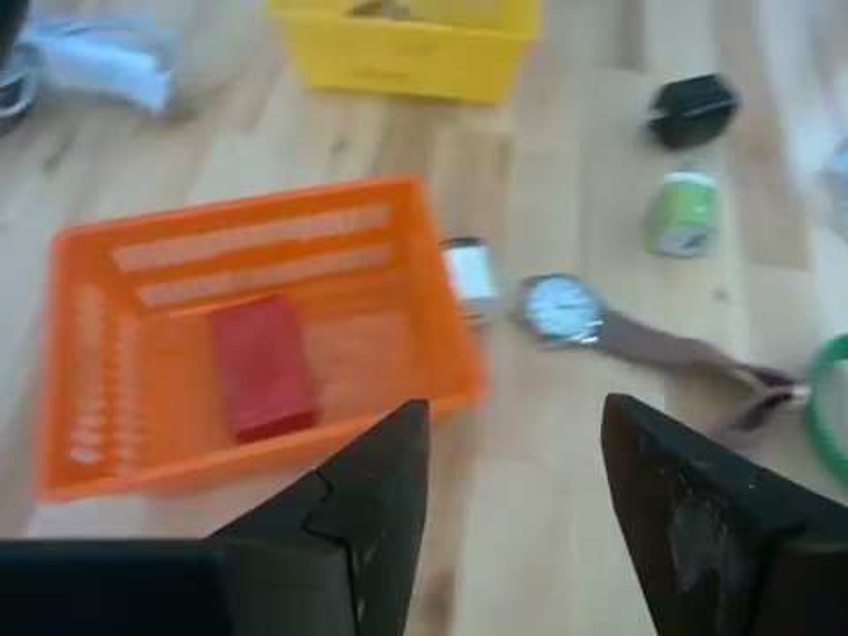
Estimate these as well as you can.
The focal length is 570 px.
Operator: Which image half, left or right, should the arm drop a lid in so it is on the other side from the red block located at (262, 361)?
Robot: Right.
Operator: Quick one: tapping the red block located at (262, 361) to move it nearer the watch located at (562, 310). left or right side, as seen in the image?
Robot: Left.
